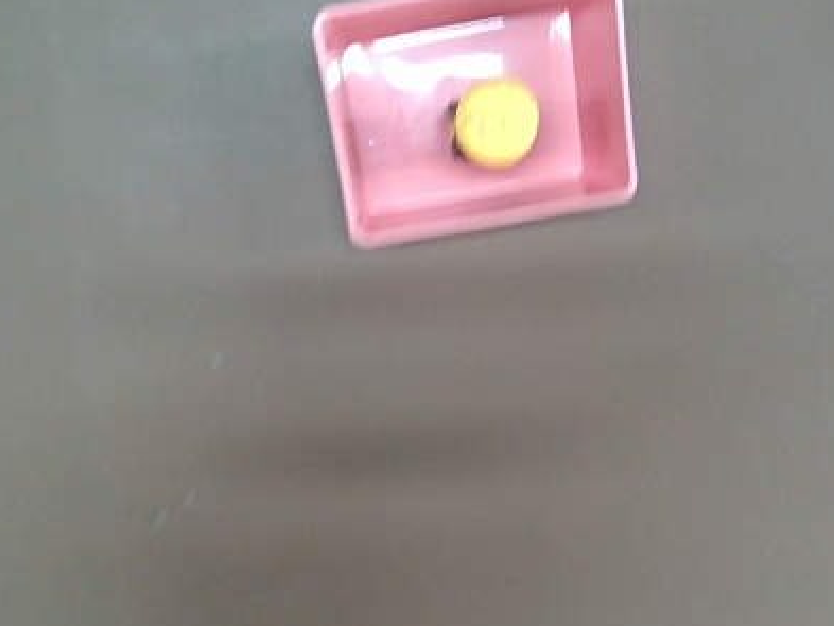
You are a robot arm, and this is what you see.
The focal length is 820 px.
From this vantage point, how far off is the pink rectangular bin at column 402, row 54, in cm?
44.8 centimeters
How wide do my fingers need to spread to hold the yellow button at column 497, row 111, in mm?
40 millimeters
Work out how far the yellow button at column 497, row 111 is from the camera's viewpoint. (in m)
0.384 meters
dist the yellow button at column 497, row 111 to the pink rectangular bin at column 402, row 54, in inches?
3.8 inches
